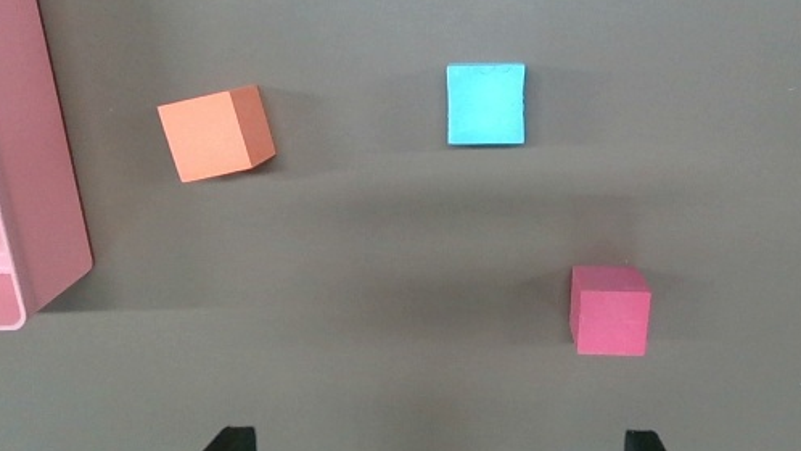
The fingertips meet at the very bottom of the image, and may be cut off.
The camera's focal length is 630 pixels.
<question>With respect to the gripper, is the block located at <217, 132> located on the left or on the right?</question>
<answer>Left</answer>
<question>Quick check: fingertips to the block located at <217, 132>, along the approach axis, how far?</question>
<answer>325 millimeters</answer>
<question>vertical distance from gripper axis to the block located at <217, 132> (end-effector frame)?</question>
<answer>Up 92 millimeters</answer>
